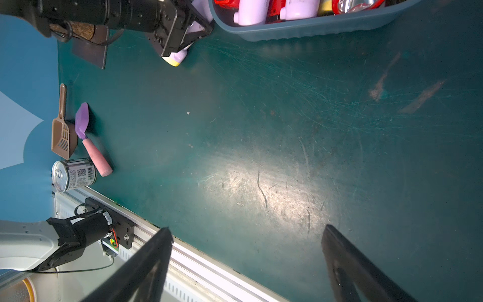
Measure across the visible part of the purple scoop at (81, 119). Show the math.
Physical size ≈ 9.2 cm
Edges: (80, 138), (83, 103)
Size in the image = √((83 − 80)² + (138 − 103)²) = 35 px
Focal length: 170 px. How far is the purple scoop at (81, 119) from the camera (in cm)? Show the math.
Distance = focal length × physical size / size in the image = 170 × 9.2 / 35 = 44.7 cm
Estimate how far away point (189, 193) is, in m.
0.351
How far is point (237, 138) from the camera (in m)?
0.298
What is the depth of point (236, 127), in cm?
29.6
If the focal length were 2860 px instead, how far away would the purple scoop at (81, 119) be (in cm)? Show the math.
Distance = focal length × physical size / size in the image = 2860 × 9.2 / 35 = 751.8 cm
